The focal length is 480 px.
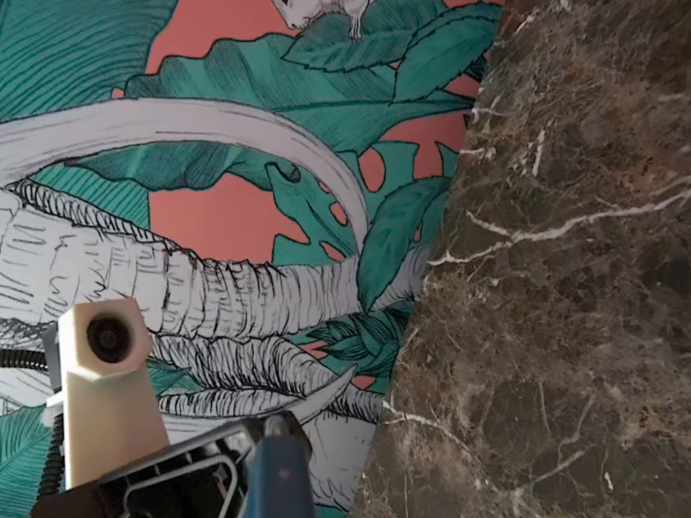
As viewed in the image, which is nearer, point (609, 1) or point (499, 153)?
point (609, 1)

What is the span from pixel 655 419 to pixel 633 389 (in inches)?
0.82

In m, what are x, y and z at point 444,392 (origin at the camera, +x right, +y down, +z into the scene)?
(0.091, 0.123, 0.469)

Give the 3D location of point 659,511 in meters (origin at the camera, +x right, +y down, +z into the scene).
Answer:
(0.165, 0.127, 0.270)

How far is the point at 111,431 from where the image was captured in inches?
7.57

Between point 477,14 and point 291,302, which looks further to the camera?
point 477,14

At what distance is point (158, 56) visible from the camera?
514mm

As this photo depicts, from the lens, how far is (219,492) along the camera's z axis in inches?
6.91

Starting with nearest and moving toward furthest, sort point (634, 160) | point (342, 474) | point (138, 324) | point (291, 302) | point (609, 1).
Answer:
point (138, 324)
point (634, 160)
point (609, 1)
point (291, 302)
point (342, 474)

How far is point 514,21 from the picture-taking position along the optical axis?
1.819 ft

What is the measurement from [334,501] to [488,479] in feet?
0.99

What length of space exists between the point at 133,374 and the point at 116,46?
0.41m

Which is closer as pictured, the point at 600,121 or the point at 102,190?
the point at 600,121

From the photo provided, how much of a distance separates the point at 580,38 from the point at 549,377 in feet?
0.88

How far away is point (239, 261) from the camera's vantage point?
1.820 feet

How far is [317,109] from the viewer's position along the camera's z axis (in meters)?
0.58

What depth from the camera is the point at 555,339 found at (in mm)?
370

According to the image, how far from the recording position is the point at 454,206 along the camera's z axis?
1.819ft

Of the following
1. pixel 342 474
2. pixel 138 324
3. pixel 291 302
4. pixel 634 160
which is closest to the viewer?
pixel 138 324

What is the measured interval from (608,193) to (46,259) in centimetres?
51.7

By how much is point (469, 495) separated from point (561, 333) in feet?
0.47

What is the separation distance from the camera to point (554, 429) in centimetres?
34.4

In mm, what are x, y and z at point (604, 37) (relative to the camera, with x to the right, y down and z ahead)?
(195, -157, 425)
